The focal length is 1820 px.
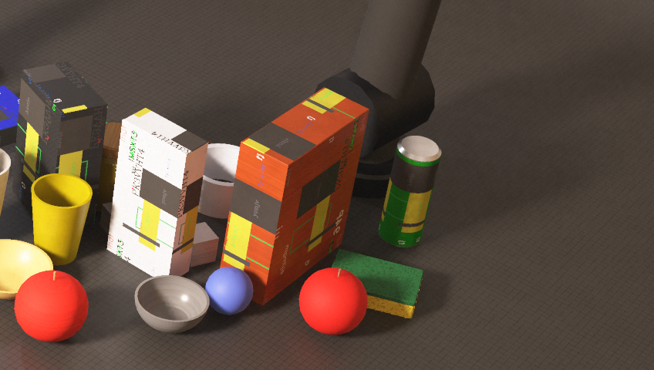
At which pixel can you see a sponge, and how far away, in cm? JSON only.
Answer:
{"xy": [383, 282], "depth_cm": 210.0}

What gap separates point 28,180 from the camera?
2.13 metres

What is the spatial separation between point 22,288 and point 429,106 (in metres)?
0.61

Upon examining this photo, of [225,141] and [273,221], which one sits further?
[225,141]

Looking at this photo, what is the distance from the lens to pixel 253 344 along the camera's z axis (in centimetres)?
200.9

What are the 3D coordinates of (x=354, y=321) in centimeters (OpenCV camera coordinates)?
(3.0, 15.1, 201.6)

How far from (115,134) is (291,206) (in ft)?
0.83

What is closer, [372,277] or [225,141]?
[372,277]

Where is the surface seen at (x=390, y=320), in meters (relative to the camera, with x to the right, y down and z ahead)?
(0.073, 0.155, 2.085)

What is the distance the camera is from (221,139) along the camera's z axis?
2339mm

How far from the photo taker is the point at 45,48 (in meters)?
2.45

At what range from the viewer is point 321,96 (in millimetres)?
2088

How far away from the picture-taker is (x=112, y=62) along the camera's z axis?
244.9 cm

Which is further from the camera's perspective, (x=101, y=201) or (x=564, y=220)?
(x=564, y=220)

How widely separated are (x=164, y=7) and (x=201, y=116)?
28.3 cm

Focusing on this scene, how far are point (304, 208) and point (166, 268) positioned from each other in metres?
0.17

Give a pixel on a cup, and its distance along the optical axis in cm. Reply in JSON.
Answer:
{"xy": [59, 215], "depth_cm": 201.7}

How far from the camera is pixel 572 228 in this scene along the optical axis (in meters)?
2.30

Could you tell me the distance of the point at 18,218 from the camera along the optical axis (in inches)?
83.79
